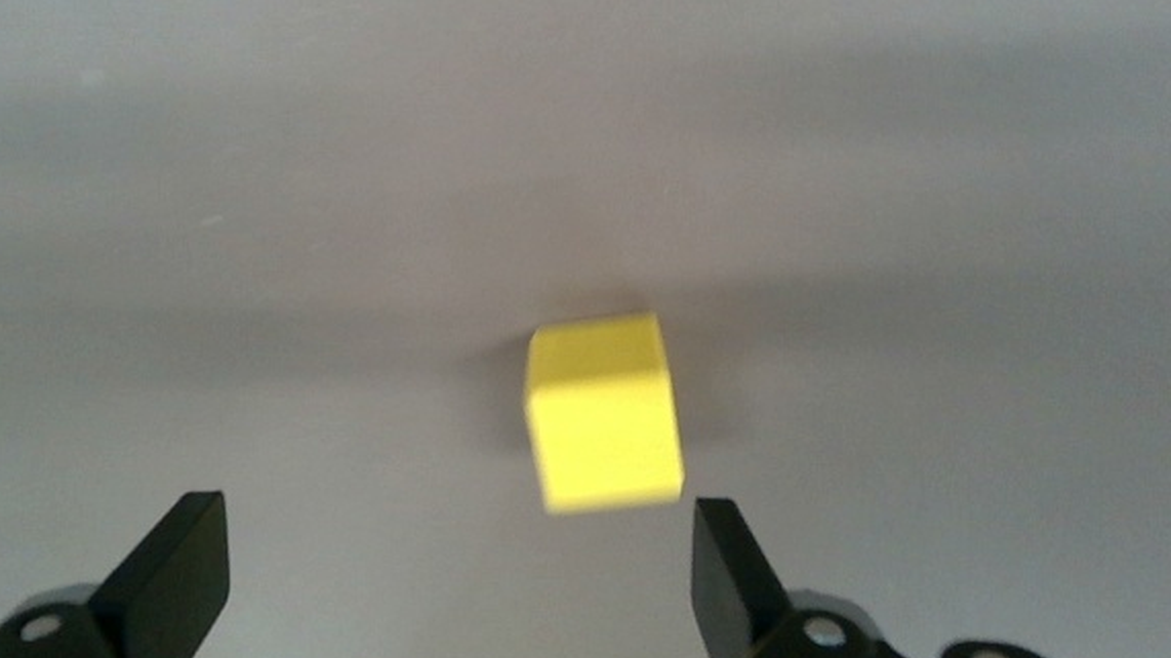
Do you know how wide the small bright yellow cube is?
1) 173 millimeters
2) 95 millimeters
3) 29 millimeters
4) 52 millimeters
4
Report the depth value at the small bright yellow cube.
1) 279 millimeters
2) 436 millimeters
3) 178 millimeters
1
